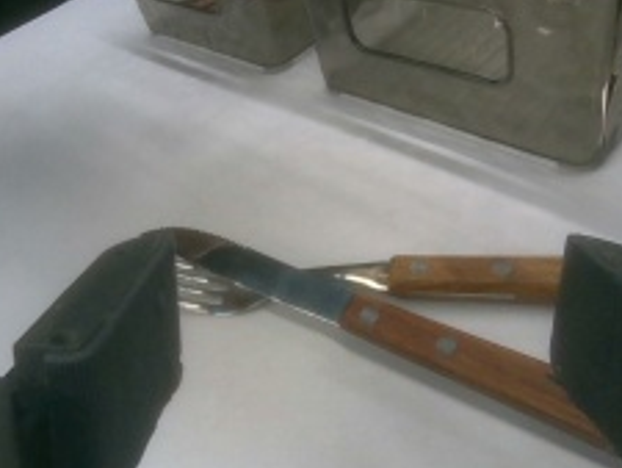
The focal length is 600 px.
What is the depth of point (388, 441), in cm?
17.6
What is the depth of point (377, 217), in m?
0.243
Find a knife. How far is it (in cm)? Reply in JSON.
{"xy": [510, 375], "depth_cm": 16.9}
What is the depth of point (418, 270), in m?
0.201
